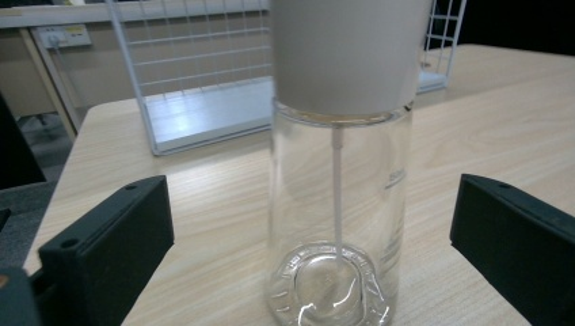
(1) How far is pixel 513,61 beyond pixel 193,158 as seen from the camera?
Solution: approximately 263 millimeters
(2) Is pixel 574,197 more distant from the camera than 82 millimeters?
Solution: yes
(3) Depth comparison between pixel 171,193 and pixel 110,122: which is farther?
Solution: pixel 110,122
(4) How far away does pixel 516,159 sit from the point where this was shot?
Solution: approximately 247 millimeters
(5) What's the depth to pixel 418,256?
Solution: approximately 164 millimeters
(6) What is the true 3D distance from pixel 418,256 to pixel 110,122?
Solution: approximately 372 millimeters
